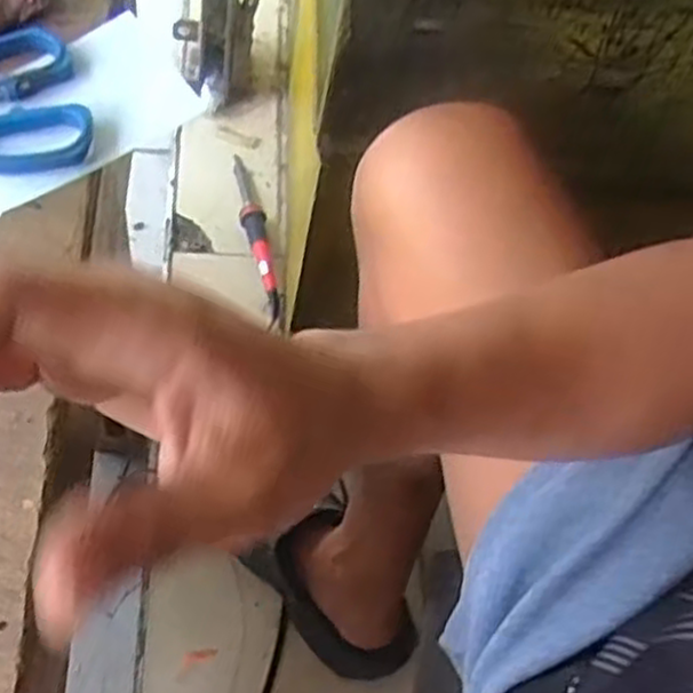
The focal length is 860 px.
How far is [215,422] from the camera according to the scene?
206 mm

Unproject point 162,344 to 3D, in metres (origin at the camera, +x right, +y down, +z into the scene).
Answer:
(-0.044, 0.000, 0.197)

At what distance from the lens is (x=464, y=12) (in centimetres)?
56.7

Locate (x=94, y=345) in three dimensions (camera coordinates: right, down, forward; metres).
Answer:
(-0.058, 0.000, 0.189)

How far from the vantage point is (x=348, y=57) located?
0.591 meters

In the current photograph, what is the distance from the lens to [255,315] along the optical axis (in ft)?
3.200

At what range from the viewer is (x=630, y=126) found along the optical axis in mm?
654

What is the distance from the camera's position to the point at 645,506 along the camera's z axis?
471 mm

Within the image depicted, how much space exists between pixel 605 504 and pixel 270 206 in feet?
2.265

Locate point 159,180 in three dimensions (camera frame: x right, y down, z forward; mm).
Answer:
(-272, -229, 1201)

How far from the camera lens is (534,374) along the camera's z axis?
0.317 metres

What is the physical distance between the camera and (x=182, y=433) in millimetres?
203

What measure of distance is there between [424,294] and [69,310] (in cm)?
31.5

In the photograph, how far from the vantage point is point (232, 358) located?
20.9cm
